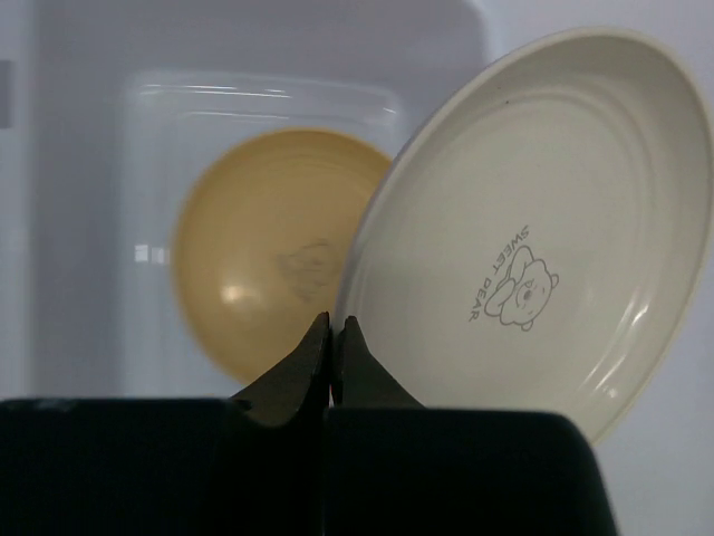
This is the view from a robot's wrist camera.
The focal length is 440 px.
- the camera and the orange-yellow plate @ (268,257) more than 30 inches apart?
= no
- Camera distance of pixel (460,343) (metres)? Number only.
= 0.187
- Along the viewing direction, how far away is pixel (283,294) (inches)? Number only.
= 12.9
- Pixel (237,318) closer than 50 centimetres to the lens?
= yes
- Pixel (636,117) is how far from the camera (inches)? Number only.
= 7.0
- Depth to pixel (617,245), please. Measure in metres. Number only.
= 0.208
